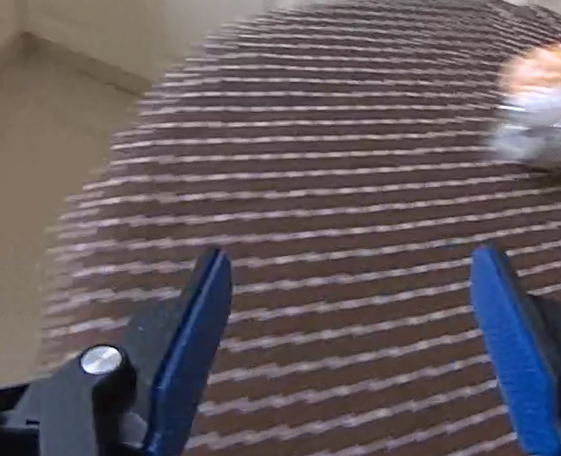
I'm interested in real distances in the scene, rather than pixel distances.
Say how far pixel <73, 127> is from pixel <425, 270>. No need to be exact. Tell me briefly. ~1170 mm
Could you estimate how far pixel <359, 450> is from the camera? No need to be exact. Tell me briefly. Pixel <359, 450> sits about 174 mm away.
Checking: how far is pixel <341, 216> from my camera right now? No need to be exact. Tell me briefly. About 239 mm from the camera.
Pixel <251, 240> vs pixel <492, 397>: is the first one nearer the camera? no
Tell me how far into the scene pixel <425, 270> sits, measured from the camera. No need to be exact. Tell me briefly. Its depth is about 226 mm.
Give me the depth of pixel <73, 127>. No need to be exact. Tell me briefly. 1217 mm, roughly.
